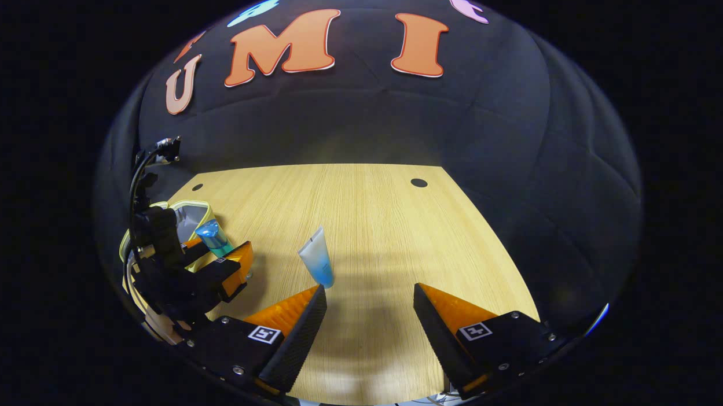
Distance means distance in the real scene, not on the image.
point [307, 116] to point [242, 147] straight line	28 centimeters
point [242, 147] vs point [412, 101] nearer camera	point [412, 101]
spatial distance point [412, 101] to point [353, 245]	49 centimeters
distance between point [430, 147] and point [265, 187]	56 centimeters
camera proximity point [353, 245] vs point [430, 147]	point [353, 245]
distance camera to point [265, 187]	52 centimeters
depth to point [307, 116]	51 centimeters
